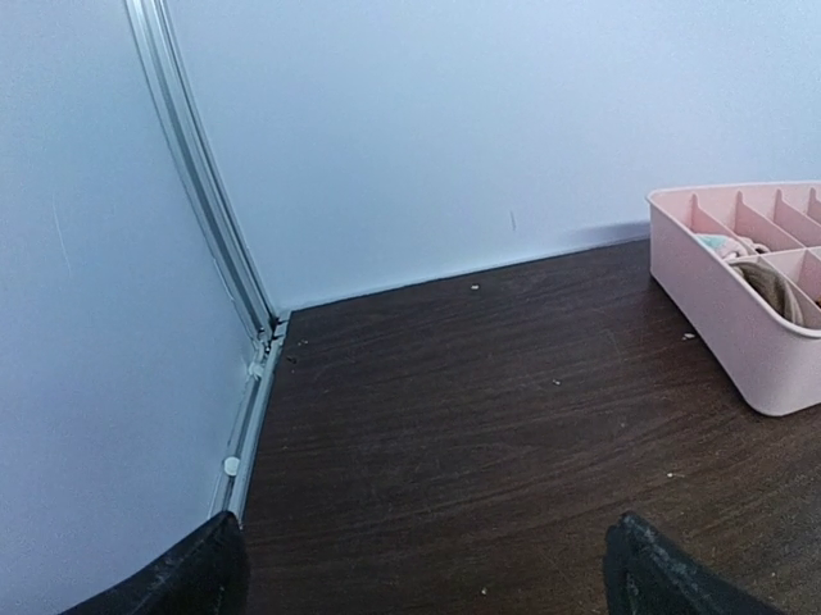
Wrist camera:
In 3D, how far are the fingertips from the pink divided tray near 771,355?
about 9.5 in

